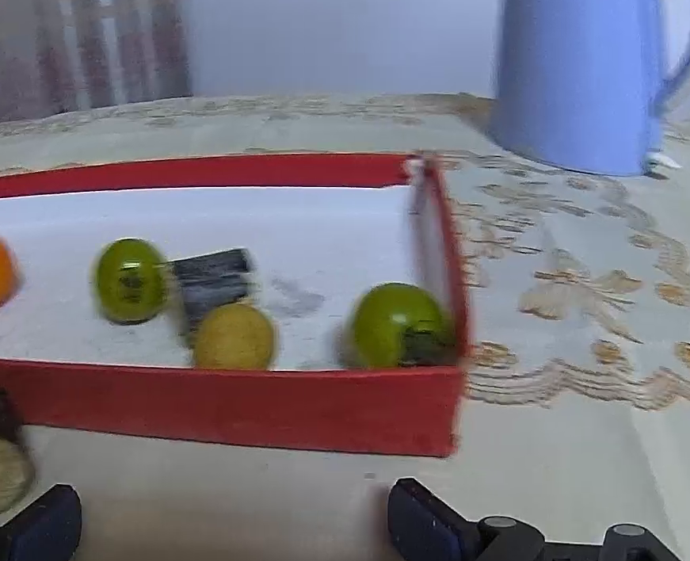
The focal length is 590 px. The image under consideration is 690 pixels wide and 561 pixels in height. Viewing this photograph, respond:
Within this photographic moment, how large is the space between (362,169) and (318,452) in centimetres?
18.8

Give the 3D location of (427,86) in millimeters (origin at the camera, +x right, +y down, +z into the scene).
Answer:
(171, -382, 1123)

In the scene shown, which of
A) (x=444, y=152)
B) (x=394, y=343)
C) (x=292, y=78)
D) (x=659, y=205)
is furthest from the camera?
(x=292, y=78)

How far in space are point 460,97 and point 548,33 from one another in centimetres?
22.0

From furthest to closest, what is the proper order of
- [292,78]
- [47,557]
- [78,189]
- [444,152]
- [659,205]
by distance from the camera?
1. [292,78]
2. [444,152]
3. [659,205]
4. [78,189]
5. [47,557]

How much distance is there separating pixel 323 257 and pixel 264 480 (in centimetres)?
14.1

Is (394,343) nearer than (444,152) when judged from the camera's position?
Yes

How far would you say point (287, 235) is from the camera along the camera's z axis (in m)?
0.31

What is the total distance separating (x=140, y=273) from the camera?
0.23 m

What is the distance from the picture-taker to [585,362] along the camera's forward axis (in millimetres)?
221

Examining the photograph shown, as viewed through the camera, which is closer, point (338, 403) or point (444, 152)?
point (338, 403)

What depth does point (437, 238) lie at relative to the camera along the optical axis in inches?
10.63

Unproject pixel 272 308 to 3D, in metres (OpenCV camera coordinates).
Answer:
(-0.031, 0.012, 0.252)

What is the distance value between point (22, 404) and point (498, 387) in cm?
16.8

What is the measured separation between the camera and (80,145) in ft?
1.69

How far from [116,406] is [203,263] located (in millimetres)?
67

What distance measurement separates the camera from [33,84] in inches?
40.07

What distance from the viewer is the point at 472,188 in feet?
1.27

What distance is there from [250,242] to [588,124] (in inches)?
11.35

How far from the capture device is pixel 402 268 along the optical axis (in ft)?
0.92

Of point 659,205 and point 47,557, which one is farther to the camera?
point 659,205

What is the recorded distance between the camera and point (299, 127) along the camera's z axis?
0.52 m

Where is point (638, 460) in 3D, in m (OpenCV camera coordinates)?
(0.101, 0.056, 0.175)
